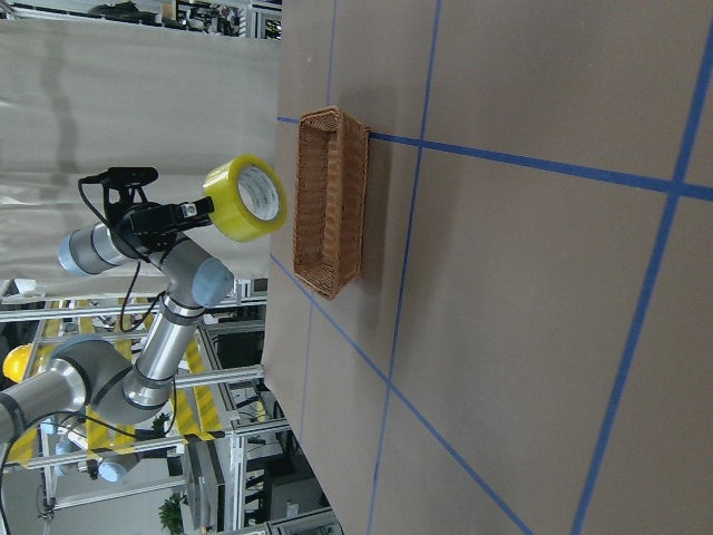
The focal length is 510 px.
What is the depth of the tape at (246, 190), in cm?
66.9
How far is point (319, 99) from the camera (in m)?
1.14
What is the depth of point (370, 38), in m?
0.90
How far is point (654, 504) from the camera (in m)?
0.43
